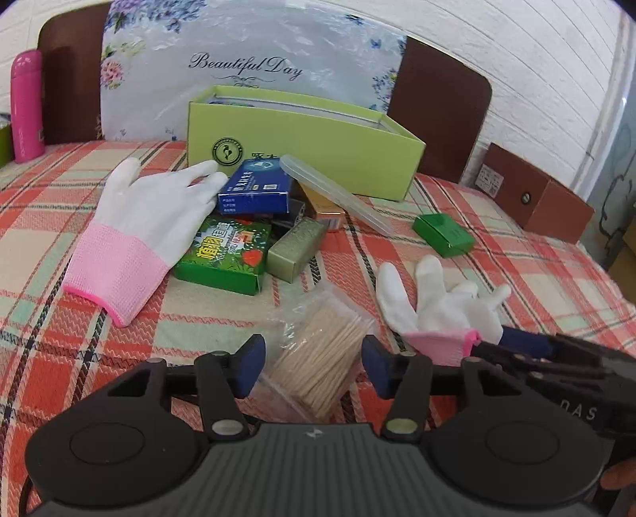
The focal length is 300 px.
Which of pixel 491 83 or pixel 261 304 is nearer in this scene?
pixel 261 304

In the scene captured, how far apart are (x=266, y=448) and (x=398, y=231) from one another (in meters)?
0.304

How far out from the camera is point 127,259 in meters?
0.172

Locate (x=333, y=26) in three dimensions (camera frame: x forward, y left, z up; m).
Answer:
(0.337, -0.030, 0.369)

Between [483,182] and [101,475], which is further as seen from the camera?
[483,182]

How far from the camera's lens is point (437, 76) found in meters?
0.405

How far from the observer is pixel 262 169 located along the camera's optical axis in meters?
0.273

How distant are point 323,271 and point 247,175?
0.111 meters

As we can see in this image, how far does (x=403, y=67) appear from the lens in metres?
0.393

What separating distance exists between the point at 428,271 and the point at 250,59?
387 millimetres

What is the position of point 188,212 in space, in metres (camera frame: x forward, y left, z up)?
(0.203, 0.093, 0.042)

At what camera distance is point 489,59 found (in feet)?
1.304

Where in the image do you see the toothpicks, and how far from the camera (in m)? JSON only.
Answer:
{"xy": [318, 366], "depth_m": 0.133}

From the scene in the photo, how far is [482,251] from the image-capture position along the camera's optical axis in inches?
13.73

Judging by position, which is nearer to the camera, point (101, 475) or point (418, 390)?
point (101, 475)

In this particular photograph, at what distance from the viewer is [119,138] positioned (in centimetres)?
38.9

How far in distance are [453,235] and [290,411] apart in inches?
10.93

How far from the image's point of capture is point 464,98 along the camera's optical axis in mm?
435
